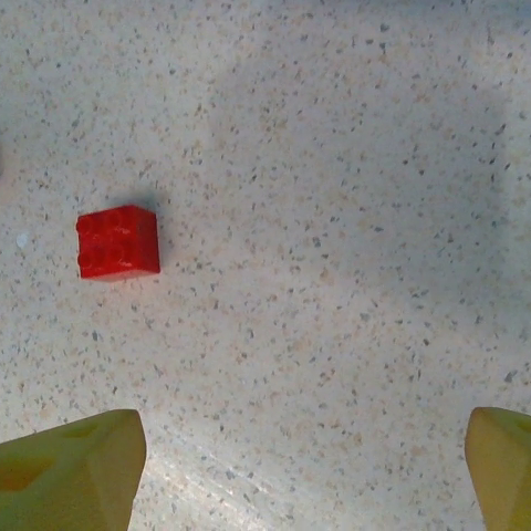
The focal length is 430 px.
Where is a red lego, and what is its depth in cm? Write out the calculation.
Pixel: (116, 237)
Edges: (79, 245), (157, 240)
Size in the image = √((157 − 79)² + (245 − 240)²) = 78 px
Physical size ≈ 3.6 cm
Depth = focal length × physical size / size in the image = 430 × 3.6 / 78 = 19.8 cm
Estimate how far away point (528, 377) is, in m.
0.171
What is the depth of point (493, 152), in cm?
18.4
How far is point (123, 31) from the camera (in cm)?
23.7
